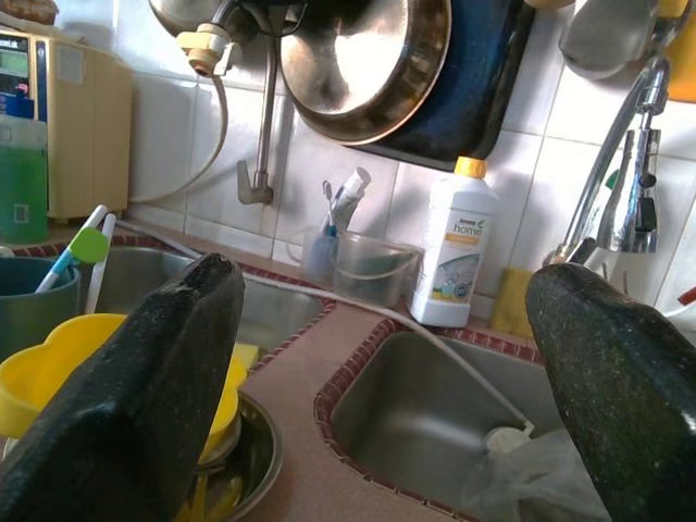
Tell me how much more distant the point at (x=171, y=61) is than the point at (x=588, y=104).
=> Estimated 19.8 cm.
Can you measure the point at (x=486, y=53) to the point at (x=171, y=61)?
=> Around 54.5 cm, point to point.
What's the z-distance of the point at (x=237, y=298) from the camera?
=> That's 9.6 cm.
